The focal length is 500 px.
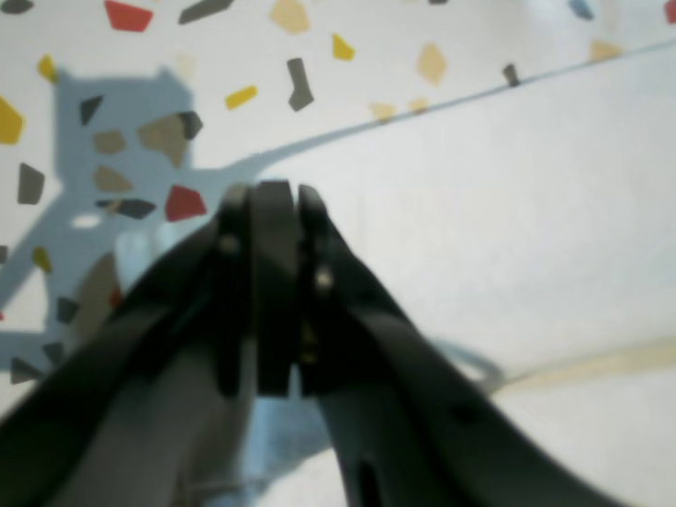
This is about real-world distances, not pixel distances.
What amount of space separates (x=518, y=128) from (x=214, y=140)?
0.085 metres

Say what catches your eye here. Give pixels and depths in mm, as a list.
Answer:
- shirt (591, 223): 149 mm

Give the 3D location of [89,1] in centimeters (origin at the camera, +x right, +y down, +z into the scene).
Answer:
(-7.2, -7.3, 13.6)

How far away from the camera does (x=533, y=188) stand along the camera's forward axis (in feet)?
0.483

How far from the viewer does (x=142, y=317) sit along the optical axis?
0.078 m

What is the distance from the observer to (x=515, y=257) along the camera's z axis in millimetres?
148

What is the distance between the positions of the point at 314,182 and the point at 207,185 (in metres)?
0.031

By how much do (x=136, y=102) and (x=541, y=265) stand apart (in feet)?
0.408

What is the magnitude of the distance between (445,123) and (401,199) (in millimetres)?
24

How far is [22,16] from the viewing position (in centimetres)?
13.4

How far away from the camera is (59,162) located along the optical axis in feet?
0.451

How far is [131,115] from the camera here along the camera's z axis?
0.139 meters

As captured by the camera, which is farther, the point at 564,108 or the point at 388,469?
the point at 564,108

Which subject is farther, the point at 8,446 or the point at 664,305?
the point at 664,305

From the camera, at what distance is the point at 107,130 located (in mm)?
138

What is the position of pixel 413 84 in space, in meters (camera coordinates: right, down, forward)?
(0.020, -0.047, 0.144)

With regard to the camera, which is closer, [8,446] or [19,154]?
[8,446]

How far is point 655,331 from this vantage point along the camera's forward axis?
0.497ft
